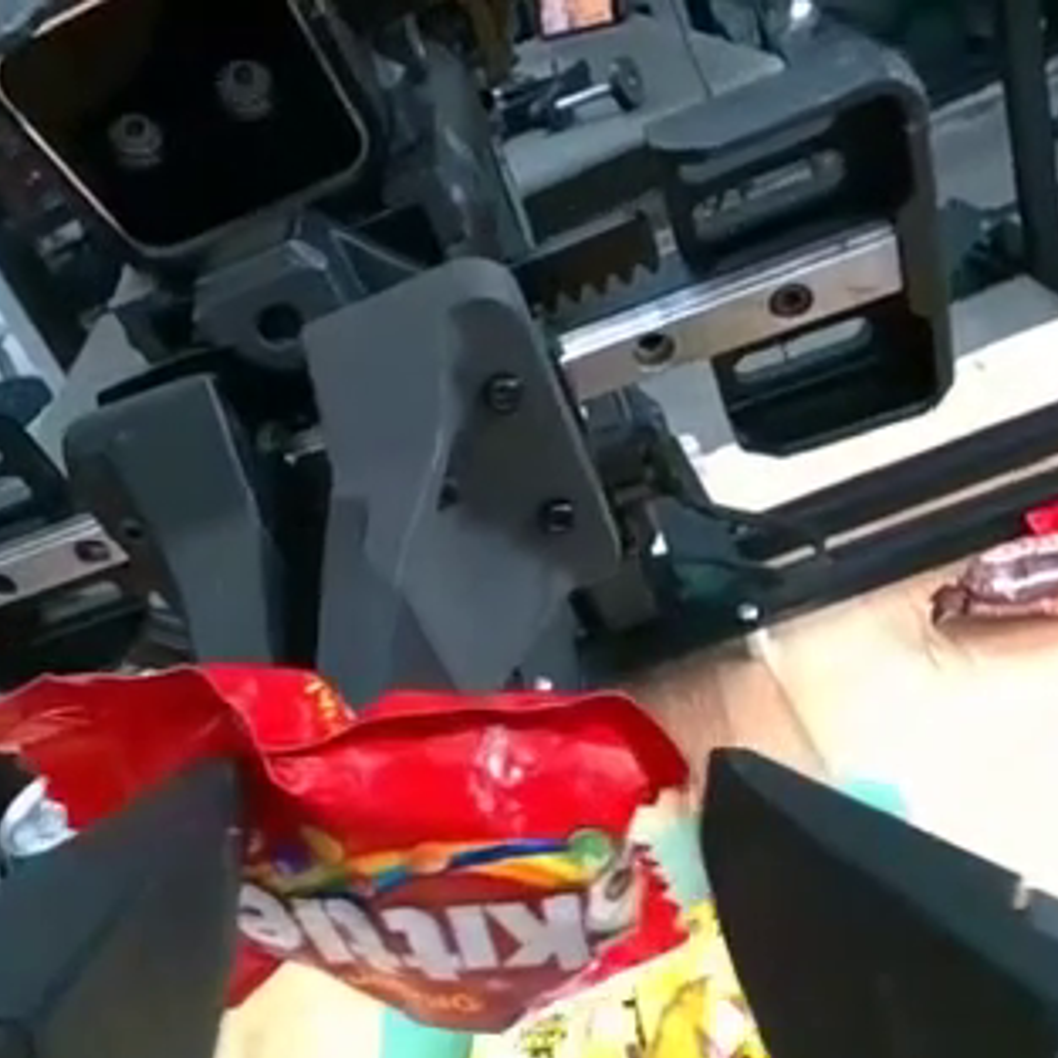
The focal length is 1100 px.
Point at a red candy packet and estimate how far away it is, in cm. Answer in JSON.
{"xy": [451, 880], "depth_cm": 10.4}
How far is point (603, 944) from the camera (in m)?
0.108
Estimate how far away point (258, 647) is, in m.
0.141
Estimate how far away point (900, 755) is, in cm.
45.5
